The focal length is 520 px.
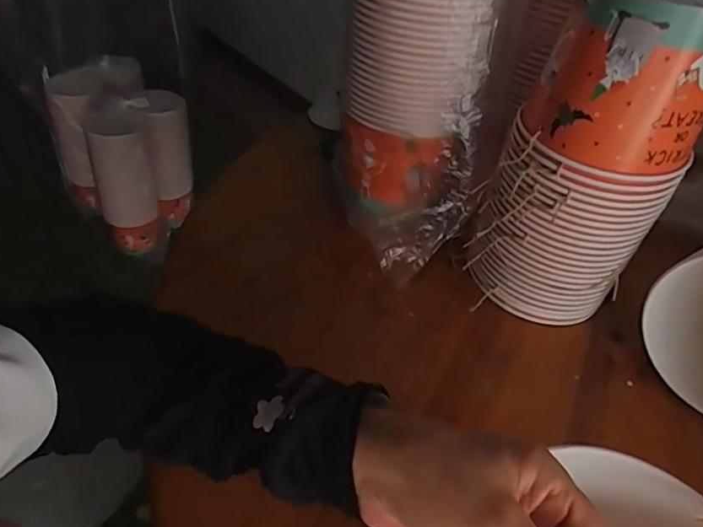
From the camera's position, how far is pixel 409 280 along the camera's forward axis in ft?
1.962

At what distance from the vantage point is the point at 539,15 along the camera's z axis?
0.542 metres

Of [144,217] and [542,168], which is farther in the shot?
[144,217]

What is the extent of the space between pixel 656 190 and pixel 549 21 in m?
0.214

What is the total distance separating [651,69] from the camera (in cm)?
40.6

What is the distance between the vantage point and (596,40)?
41.9 centimetres

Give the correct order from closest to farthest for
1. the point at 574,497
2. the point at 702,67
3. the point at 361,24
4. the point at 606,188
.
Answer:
the point at 574,497
the point at 702,67
the point at 606,188
the point at 361,24

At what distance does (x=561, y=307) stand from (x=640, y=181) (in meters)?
0.158

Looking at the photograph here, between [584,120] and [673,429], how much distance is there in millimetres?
302

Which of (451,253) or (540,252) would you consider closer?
(540,252)

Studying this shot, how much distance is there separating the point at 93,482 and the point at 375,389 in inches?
44.03

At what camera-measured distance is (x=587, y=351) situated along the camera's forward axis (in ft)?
1.802

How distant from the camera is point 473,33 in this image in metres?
0.490

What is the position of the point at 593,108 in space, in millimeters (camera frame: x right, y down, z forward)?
(201, -129, 435)

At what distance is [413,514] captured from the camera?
205 millimetres

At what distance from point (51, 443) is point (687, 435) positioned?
53.0cm

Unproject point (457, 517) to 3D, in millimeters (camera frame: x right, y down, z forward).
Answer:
(41, 97, 198)

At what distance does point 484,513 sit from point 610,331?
0.452m

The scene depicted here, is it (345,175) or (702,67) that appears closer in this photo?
(702,67)

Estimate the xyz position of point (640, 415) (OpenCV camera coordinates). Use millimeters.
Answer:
(277, 146, 500)

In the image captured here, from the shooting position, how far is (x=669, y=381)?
517 millimetres

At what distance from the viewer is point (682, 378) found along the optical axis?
1.694 ft

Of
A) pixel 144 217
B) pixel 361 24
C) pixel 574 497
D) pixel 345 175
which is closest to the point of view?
pixel 574 497
